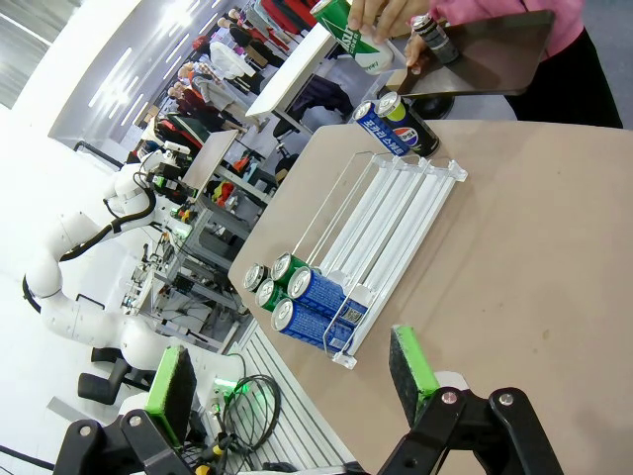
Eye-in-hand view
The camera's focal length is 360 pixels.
If detections are sorted by top-left-origin y in descending order, which comes first, the black can at (406, 123) or the blue can at (311, 289)?
Answer: The blue can
Panning a tight window horizontally from the black can at (406, 123) toward the green can at (271, 294): is that a pan to the left or right?
Answer: Left
Going sideways from the left border of the picture to the blue can at (311, 289), would the path cross the black can at (406, 123)'s horizontal position?
Answer: No
